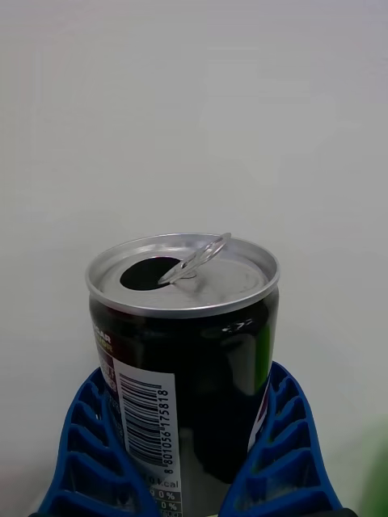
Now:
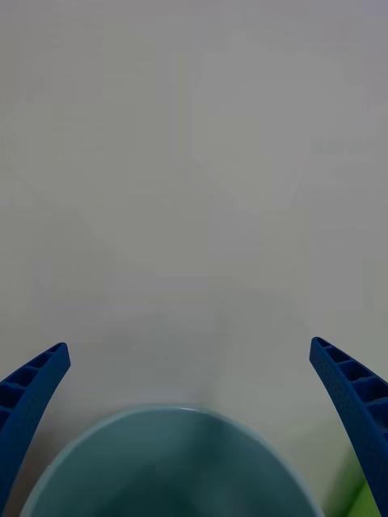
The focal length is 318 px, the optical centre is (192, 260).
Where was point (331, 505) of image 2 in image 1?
out of view
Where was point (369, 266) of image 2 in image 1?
[372, 284]
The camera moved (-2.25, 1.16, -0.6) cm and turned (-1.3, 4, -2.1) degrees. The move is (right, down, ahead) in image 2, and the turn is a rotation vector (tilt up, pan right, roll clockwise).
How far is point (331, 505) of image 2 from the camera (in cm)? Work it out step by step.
Same point in image 1: out of view, so can't triangulate
Depth ≈ 36.7 cm
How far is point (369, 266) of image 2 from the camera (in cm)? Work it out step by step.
Same point in image 1: (372, 284)
Lens distortion: small
Corrected for the turn = (372, 284) rotated by (1.3, -4, 2.1) degrees = (343, 282)
Parallax in x = 343 - 369 = -26 px
Pixels from centre = 343 - 192 = 151 px
Depth = (focal length × move right - pixels from centre × move ahead) / parallax = (318 × (-2.25) - 151 × (-0.6)) / (-26) = (-715.5 - (-90.6)) / (-26) = -624.9 / (-26) = 24.0 cm
